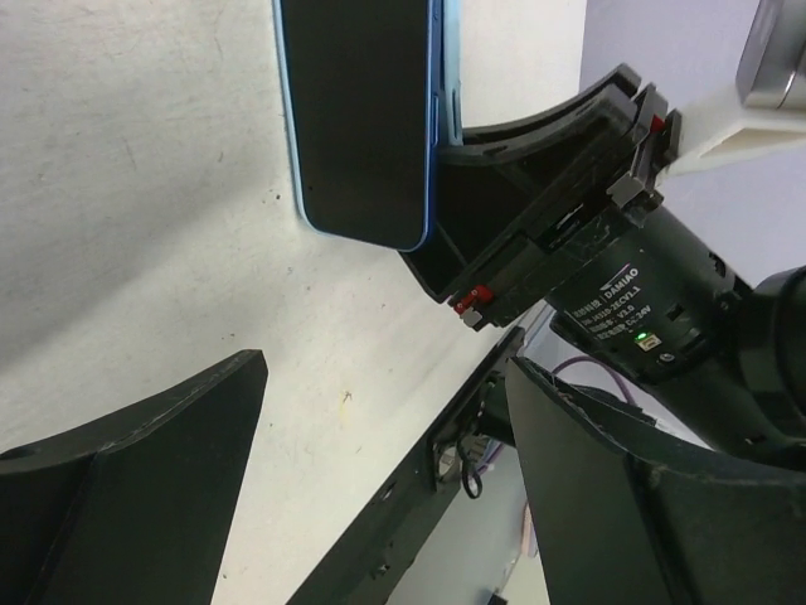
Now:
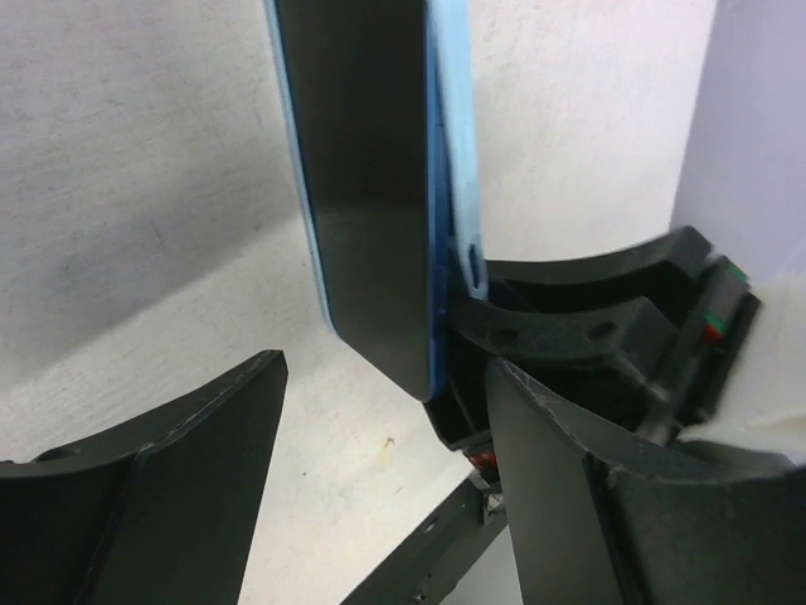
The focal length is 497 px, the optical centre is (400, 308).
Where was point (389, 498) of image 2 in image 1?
[350, 458]
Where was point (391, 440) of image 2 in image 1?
[348, 395]
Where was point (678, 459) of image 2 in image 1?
on the gripper
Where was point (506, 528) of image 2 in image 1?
[455, 499]
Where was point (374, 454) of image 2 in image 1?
[334, 408]
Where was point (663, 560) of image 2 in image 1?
on the gripper
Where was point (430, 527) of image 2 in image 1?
[387, 494]
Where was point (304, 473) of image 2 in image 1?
[270, 423]
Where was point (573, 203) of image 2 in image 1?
hidden
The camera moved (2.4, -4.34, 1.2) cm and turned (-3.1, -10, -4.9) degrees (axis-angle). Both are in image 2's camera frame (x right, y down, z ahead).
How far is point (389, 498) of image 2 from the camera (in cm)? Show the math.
Match in image 1: (350, 458)
Lens distortion: small
Corrected for the turn = (350, 458) rotated by (3.1, 10, 4.9) degrees = (426, 427)
Parallax in y = 427 - 498 = -71 px
Pixels from centre = 427 - 308 = 119 px
Depth = (focal length * move down - pixels from centre * move ahead) / parallax = (497 * (-4.34) - 119 * 1.2) / (-71) = (-2156.98 - 142.8) / (-71) = -2299.78 / (-71) = 32.4 cm
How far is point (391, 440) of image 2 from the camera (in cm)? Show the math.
Match in image 1: (348, 395)
Lens distortion: small
Corrected for the turn = (348, 395) rotated by (3.1, 10, 4.9) degrees = (429, 366)
Parallax in y = 366 - 440 = -74 px
Pixels from centre = 366 - 308 = 58 px
Depth = (focal length * move down - pixels from centre * move ahead) / parallax = (497 * (-4.34) - 58 * 1.2) / (-74) = (-2156.98 - 69.6) / (-74) = -2226.58 / (-74) = 30.1 cm
